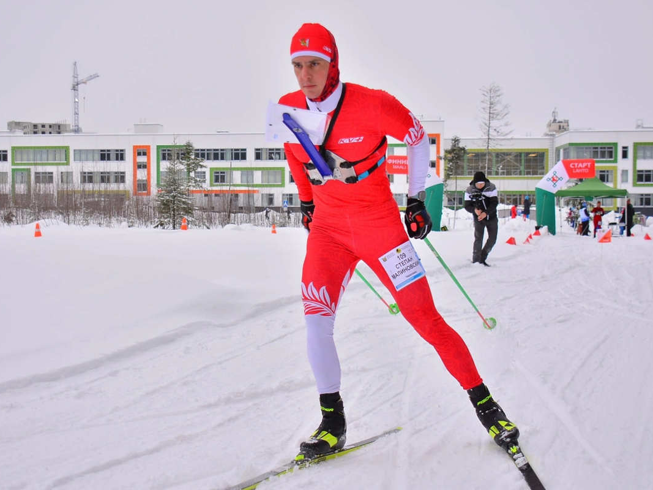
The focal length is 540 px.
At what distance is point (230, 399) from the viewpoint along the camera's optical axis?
11.5 feet

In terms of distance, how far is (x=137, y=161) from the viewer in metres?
59.2

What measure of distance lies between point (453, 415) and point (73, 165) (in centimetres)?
6311

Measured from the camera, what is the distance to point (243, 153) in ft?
194

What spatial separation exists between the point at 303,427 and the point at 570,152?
66.1 metres

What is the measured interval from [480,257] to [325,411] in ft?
28.5

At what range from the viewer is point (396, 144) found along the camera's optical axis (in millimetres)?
54326

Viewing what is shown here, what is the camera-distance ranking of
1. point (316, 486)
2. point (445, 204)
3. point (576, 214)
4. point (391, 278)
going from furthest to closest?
point (445, 204), point (576, 214), point (391, 278), point (316, 486)

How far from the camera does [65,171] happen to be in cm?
5618

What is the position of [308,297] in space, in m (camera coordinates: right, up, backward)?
(-0.10, -0.29, -2.93)

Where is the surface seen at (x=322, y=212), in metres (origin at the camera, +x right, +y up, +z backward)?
(-0.03, 0.19, -3.15)

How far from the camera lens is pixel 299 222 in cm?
2738

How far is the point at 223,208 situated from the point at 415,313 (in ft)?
75.3

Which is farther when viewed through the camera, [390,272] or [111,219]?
[111,219]

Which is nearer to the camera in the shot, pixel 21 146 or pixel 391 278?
pixel 391 278

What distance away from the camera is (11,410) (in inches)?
125

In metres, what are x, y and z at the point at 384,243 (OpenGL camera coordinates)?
(0.31, 0.01, -2.96)

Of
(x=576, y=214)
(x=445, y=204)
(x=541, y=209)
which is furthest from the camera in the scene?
(x=445, y=204)

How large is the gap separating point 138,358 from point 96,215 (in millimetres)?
19963

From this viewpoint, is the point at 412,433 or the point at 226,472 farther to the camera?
the point at 412,433

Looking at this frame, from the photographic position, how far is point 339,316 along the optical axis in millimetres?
5962

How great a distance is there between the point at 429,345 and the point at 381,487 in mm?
2515

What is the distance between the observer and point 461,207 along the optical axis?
184ft
